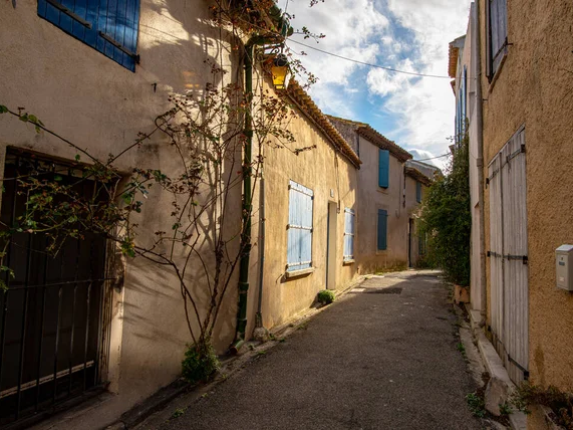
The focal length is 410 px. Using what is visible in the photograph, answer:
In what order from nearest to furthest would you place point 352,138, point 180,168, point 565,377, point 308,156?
point 565,377 → point 180,168 → point 308,156 → point 352,138

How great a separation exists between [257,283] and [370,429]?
274 centimetres

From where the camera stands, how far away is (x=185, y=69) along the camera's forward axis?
13.4 feet

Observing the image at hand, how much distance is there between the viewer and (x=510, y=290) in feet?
12.6

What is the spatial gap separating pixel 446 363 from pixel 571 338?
2.66 m

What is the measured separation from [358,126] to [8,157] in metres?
12.0

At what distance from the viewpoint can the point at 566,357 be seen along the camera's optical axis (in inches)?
93.3

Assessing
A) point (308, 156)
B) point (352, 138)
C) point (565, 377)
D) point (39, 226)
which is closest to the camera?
point (565, 377)

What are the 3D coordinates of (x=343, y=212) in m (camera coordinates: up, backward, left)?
(0.07, -10.89, -1.53)

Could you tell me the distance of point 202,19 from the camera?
444 cm

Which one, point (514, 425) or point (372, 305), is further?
point (372, 305)

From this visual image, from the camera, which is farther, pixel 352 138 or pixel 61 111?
pixel 352 138

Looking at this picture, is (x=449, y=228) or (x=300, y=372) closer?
(x=300, y=372)

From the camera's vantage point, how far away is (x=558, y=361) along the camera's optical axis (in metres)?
2.49

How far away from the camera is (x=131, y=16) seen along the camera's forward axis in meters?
3.42

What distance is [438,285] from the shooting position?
37.5 ft

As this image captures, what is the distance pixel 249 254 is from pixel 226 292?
596 millimetres

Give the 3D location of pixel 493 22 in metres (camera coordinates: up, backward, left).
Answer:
(2.26, -4.80, -2.43)

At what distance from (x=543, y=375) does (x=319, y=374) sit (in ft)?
7.34

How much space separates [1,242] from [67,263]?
709 mm

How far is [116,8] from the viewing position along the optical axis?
323 centimetres

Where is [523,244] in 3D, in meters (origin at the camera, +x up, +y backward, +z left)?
(-0.25, -3.40, -1.97)

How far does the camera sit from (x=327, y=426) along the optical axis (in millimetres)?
3220
